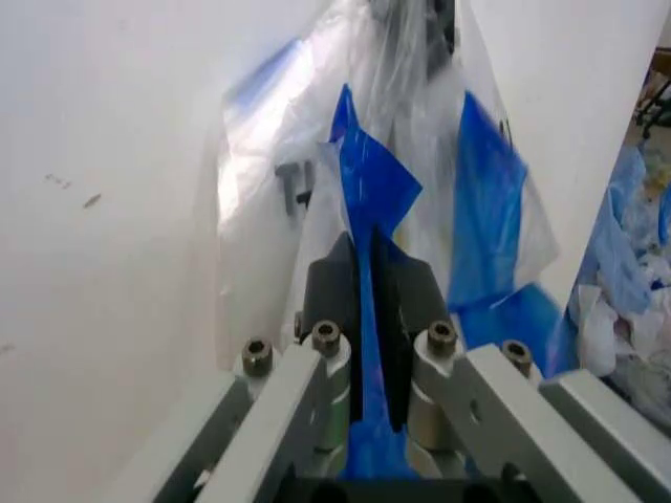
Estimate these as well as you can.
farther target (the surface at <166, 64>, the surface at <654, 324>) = surface at <654, 324>
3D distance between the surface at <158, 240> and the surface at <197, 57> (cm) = 10.5
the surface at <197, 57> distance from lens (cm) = 23.1
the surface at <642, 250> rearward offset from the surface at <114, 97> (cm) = 60.0
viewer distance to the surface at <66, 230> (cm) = 22.7
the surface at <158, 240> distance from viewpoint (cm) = 25.8
